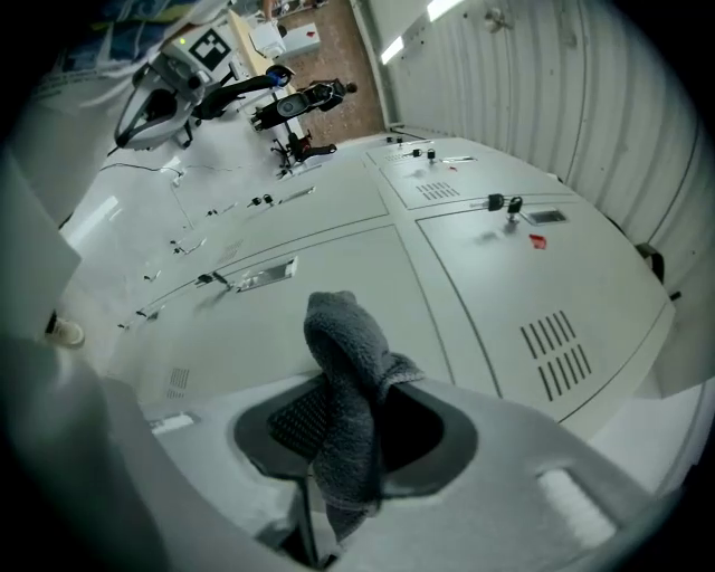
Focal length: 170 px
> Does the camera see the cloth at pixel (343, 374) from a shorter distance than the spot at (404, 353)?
yes
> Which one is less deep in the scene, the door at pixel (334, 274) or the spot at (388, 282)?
Should be the spot at (388, 282).
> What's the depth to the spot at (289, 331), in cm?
Maybe 16.2 centimeters.
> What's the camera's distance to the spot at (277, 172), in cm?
Its depth is about 263.2 centimeters.
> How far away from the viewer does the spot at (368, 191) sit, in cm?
The camera is 31.6 centimeters from the spot at (368, 191).
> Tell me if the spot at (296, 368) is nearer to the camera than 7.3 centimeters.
no
